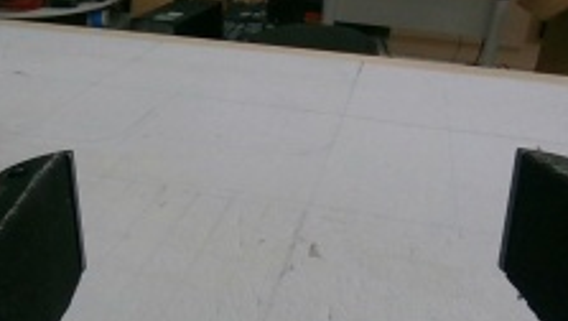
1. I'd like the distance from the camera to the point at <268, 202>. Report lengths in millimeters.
Depth: 295 mm.
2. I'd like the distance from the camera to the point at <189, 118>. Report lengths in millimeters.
Depth: 388 mm.
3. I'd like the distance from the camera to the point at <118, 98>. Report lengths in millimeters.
Depth: 414 mm.
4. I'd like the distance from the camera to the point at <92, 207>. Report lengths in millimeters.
Depth: 281 mm.
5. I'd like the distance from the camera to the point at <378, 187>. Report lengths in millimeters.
Depth: 316 mm.
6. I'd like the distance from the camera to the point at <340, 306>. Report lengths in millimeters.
Depth: 228 mm.
